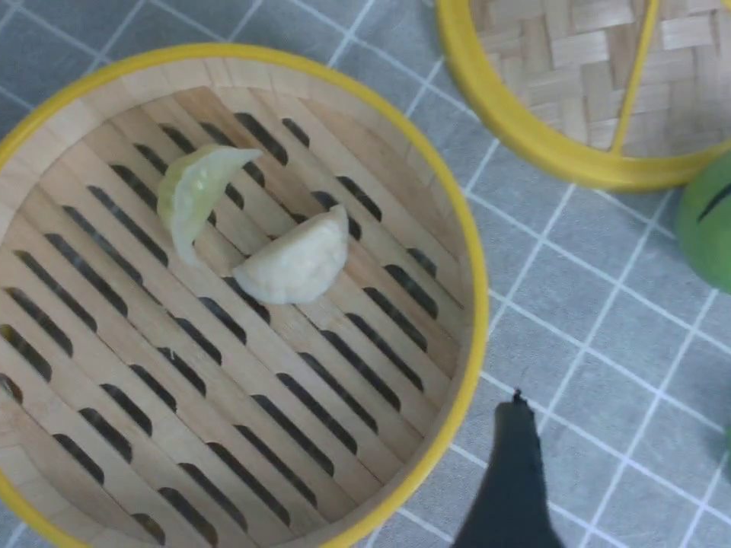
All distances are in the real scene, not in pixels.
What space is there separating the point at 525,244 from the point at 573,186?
42 millimetres

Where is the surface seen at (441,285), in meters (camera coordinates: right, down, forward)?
(0.036, 0.005, 0.324)

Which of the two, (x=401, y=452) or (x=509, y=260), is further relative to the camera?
(x=509, y=260)

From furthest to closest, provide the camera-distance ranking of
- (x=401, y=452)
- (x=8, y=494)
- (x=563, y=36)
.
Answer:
(x=563, y=36) > (x=401, y=452) > (x=8, y=494)

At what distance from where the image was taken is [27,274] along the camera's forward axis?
1.037ft

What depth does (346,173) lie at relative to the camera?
0.332 metres

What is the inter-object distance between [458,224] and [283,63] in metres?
0.102

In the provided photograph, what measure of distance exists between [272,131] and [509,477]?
0.267 m

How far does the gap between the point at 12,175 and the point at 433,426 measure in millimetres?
209

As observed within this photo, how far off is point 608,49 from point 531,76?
4.2 centimetres

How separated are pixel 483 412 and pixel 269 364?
112 mm

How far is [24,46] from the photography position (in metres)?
0.363

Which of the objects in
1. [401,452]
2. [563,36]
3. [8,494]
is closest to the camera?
[8,494]

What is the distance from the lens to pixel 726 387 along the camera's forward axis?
35.5cm

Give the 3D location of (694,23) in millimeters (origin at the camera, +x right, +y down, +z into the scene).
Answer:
(169, -129, 348)

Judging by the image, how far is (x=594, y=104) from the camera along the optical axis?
13.67 inches

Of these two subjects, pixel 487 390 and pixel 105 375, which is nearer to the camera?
pixel 105 375

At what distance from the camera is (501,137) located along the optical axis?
14.21 inches

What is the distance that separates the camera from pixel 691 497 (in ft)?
1.140

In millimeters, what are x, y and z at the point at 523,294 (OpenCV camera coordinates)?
(83, 11, 356)

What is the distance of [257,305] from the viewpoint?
1.067ft

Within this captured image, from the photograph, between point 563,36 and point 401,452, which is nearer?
point 401,452

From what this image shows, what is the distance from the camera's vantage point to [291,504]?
30.9 cm
